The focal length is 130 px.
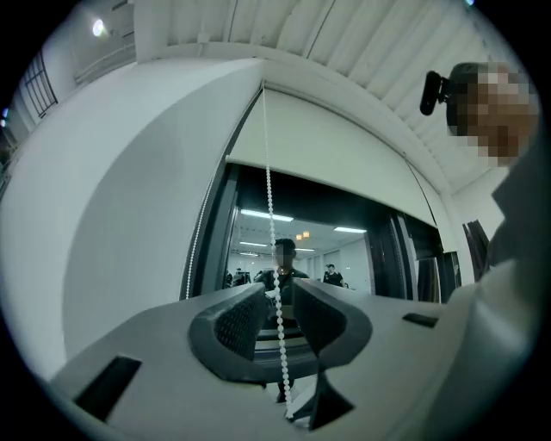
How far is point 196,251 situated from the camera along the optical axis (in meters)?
0.253

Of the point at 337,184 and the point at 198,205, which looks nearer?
the point at 198,205

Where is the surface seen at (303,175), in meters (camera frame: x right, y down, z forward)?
(0.084, -0.137, 0.381)

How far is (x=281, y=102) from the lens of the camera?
618 millimetres

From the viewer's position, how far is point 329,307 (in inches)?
2.32

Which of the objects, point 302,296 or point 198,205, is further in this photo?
point 198,205

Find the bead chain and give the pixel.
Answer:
[269,190]

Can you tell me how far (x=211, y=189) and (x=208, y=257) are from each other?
173 millimetres

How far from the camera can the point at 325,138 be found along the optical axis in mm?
536

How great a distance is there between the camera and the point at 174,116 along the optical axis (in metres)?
0.109

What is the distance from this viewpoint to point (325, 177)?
1.315 feet

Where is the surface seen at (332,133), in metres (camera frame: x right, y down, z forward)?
(0.303, -0.459, 0.586)

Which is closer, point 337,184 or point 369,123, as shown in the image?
point 337,184

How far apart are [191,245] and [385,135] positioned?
1.671m

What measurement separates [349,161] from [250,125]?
1.471 ft

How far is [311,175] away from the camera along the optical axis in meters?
0.388

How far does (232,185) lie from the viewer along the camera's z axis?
0.376m

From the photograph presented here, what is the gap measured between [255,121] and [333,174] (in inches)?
14.94
